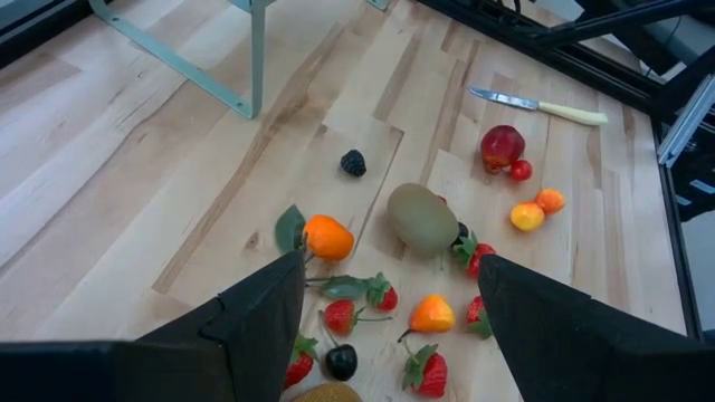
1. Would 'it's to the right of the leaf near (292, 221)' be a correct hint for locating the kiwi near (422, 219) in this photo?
yes
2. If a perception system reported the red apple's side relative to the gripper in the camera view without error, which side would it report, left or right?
right
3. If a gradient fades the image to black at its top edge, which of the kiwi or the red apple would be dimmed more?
the red apple
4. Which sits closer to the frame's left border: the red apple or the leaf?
the leaf
